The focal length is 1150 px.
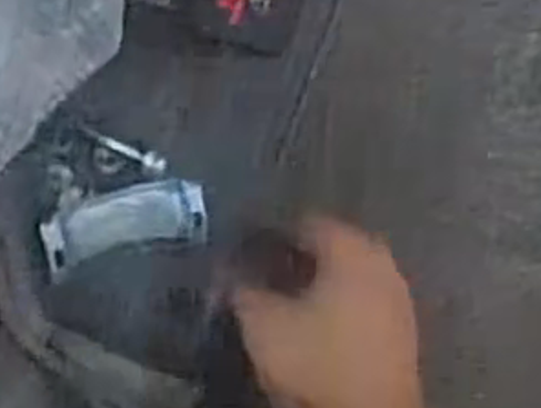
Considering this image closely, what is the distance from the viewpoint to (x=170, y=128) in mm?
640

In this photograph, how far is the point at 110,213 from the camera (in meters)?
0.618

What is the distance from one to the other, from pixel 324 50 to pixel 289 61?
0.020 metres

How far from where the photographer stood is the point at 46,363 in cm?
61.3

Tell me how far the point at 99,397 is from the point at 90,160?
0.426ft

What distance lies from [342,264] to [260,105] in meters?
0.166

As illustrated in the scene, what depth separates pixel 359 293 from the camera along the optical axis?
0.500m

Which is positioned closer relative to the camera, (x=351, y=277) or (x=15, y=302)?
(x=351, y=277)

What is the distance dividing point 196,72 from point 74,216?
0.104m

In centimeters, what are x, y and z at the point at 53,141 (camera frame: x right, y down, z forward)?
(-11.8, -3.4, 62.7)

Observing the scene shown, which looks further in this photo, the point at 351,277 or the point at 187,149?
the point at 187,149

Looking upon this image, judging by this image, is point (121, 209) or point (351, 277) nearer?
point (351, 277)

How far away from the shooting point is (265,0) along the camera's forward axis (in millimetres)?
547

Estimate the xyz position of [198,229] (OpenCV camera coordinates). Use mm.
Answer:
(-40, 14, 636)

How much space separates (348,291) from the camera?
499 millimetres

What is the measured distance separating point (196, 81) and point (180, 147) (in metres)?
0.038

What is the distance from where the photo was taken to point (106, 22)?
0.539m

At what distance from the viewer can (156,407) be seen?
0.631m

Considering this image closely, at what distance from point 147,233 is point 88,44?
12.9 centimetres

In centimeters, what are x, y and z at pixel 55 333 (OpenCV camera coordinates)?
(-11.6, 7.0, 62.0)

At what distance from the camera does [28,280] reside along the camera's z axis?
1.997ft
